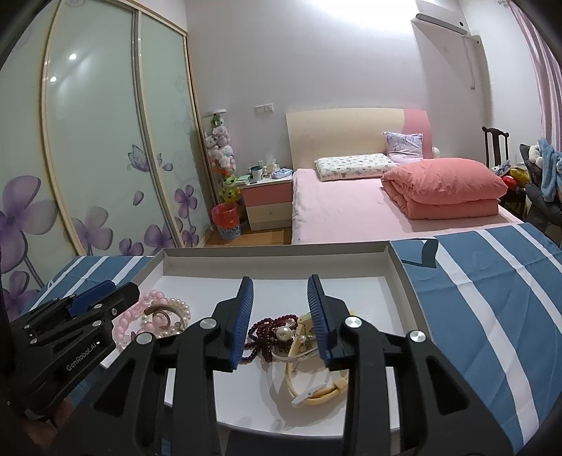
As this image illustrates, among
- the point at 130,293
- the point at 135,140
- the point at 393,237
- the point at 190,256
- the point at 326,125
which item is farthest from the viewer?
the point at 326,125

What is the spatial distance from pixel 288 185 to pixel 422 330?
1743 mm

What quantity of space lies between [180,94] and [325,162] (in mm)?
1492

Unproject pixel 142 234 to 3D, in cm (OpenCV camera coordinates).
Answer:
(-88.2, 4.5, 118.6)

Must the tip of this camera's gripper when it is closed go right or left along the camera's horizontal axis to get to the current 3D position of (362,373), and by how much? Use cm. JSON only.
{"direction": "right", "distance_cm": 2.2}

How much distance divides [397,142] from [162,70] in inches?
86.28

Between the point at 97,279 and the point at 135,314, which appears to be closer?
the point at 135,314

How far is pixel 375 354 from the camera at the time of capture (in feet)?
0.18

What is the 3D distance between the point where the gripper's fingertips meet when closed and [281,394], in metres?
0.09

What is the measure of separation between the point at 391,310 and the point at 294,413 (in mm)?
135

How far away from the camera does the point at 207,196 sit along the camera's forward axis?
2.12m

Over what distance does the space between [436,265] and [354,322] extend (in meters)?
0.23

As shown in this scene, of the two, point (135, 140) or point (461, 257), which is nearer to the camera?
point (461, 257)

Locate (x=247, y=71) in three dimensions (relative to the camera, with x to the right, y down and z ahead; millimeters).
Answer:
(-322, -1532, 1702)

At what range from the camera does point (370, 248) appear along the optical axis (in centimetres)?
24.9

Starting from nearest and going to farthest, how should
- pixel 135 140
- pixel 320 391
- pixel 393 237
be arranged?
1. pixel 320 391
2. pixel 393 237
3. pixel 135 140

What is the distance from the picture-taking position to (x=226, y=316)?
0.08 metres

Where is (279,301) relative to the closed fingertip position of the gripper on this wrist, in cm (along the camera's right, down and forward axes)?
(-0.3, 4.4, 10.1)

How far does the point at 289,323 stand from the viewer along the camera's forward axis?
18.9 centimetres

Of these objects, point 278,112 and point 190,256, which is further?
point 278,112

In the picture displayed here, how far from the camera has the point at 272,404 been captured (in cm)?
12.3

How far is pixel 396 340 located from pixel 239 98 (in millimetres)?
2248

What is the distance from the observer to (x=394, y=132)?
5.726 feet

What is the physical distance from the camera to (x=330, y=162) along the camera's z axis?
1.75 meters

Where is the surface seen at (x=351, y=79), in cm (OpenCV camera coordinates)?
(67.8, -142.8, 165.3)

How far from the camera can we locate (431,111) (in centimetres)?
164.0

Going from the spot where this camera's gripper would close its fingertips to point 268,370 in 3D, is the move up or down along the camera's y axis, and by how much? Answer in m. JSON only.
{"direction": "down", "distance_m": 0.083}
